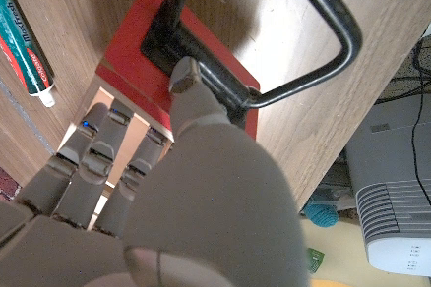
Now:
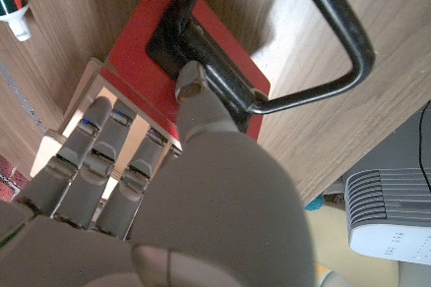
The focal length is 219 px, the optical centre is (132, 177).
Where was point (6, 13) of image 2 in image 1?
[38, 91]
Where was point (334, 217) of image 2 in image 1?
[351, 234]
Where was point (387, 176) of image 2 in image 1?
[393, 189]
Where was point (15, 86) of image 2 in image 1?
[40, 134]
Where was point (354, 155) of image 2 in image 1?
[316, 176]
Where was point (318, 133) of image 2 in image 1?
[281, 160]
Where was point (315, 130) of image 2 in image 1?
[278, 158]
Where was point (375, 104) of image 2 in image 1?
[315, 138]
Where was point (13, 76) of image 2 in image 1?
[39, 127]
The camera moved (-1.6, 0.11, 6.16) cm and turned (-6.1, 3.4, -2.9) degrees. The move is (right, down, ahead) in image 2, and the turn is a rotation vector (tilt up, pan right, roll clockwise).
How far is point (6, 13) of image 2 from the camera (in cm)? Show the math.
In image 1: (38, 91)
Lens distortion: small, but non-square pixels can throw off triangulation
Depth ≈ 20.0 cm
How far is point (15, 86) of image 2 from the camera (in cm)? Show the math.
In image 1: (40, 134)
Lens distortion: small, but non-square pixels can throw off triangulation
Depth ≈ 34.3 cm
